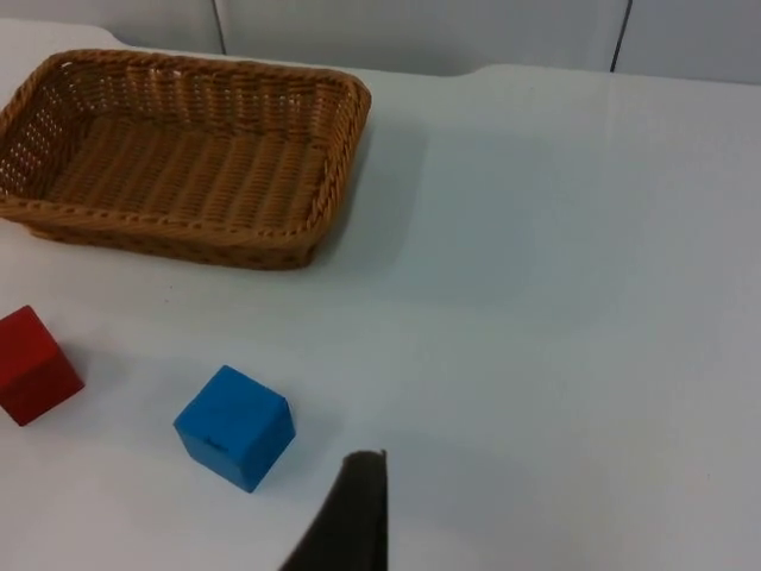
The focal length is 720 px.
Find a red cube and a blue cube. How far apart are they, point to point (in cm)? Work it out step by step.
Red cube: pixel (33, 364), depth: about 46.3 cm
Blue cube: pixel (236, 427), depth: about 43.2 cm
Offset across the image: about 13.8 cm
Depth offset = 46.3 - 43.2 = 3.1 cm
Total distance = sqrt(offset across the image^2 + depth offset^2) = sqrt(13.8^2 + 3.1^2) = 14.1 cm
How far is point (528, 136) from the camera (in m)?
0.654
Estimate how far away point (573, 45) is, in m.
0.692
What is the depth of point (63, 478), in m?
0.467
